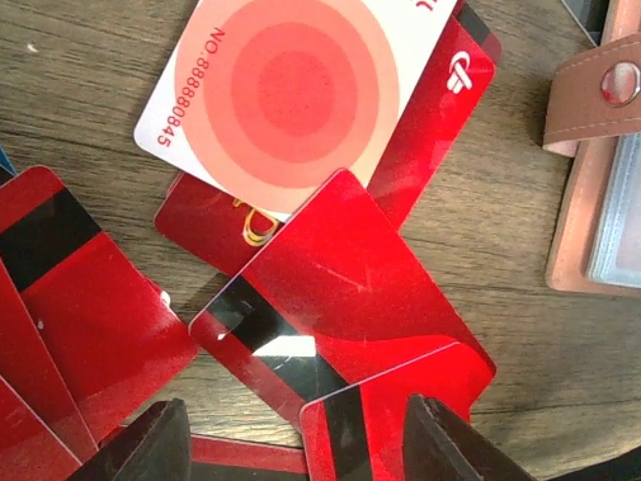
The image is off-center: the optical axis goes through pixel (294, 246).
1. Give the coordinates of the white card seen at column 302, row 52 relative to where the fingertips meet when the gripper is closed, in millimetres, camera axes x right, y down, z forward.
(1, -78, 16)
